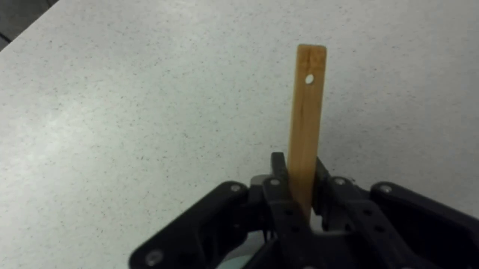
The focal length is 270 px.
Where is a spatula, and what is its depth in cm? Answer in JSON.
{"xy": [308, 112], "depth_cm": 13.2}
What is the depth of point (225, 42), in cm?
28.9
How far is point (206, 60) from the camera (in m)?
0.287
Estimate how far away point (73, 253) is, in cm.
27.7
